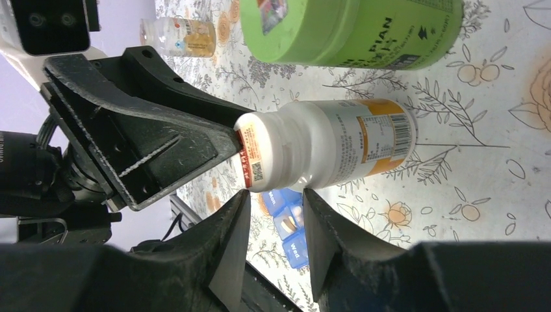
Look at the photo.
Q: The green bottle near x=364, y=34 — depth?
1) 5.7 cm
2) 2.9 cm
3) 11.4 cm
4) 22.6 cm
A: 3
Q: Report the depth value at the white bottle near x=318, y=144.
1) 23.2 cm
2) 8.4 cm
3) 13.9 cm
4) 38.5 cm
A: 3
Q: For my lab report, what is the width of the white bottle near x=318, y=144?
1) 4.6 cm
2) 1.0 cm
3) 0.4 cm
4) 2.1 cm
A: 1
